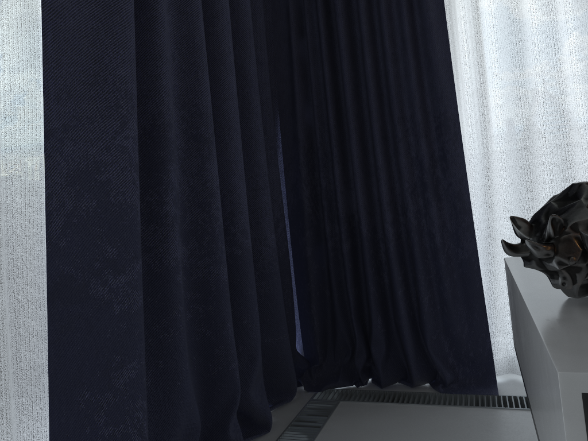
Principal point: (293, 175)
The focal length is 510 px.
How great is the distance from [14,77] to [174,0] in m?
0.56

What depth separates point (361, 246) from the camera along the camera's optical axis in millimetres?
1928

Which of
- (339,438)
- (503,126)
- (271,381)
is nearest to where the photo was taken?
(339,438)

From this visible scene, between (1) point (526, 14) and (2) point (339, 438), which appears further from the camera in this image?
(1) point (526, 14)

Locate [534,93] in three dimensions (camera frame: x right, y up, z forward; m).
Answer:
(0.85, 0.29, 1.80)

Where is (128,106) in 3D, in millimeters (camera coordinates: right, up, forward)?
(-347, 145, 1067)

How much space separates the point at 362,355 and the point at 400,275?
33 centimetres

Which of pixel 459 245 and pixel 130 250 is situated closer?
pixel 130 250

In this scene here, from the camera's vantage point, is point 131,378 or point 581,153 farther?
point 581,153

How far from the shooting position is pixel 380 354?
5.92ft

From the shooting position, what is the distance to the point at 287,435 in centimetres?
149

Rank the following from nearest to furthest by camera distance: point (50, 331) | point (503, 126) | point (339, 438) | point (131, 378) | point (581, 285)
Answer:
point (581, 285) → point (50, 331) → point (131, 378) → point (339, 438) → point (503, 126)

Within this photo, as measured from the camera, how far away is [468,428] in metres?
1.44

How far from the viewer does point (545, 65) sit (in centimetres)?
179

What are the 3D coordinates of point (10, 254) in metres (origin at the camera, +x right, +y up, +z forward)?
(-0.49, -0.14, 0.87)

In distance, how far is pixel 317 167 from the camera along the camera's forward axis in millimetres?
2008

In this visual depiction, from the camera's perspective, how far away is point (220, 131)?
58.9 inches

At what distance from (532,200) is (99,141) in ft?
4.68

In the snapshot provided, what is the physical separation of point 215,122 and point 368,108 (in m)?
0.68

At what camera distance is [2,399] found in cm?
78

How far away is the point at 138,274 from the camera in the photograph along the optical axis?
3.42 feet

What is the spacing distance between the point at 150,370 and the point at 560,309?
2.95 feet

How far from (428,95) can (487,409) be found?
1.06 metres
